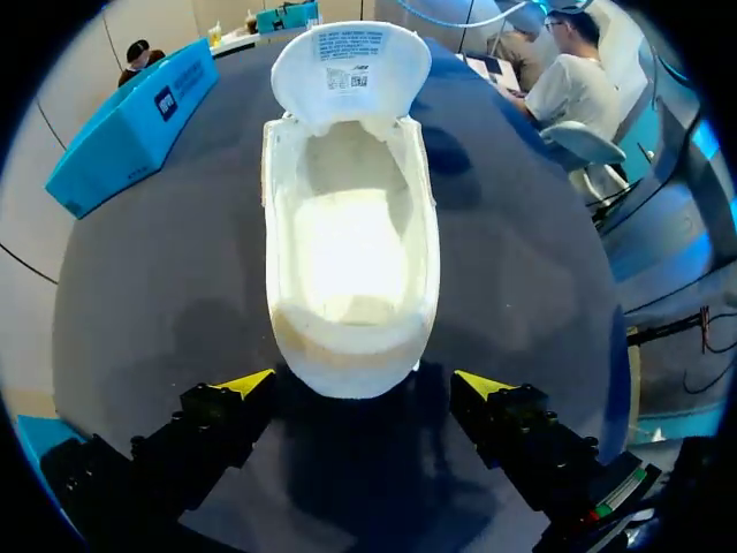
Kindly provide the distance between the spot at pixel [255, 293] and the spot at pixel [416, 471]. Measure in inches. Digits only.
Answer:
7.7
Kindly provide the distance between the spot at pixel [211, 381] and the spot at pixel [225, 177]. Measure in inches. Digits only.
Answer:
8.6
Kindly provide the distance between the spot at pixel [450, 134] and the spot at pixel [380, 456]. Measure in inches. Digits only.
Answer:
14.4
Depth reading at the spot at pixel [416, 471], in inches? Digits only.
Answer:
5.7
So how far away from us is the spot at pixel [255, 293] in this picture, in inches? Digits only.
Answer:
7.4
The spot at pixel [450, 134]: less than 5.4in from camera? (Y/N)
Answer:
N
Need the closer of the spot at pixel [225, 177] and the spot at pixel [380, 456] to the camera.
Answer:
spot at pixel [380, 456]
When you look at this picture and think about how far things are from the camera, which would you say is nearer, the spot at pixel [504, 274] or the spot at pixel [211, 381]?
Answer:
spot at pixel [211, 381]
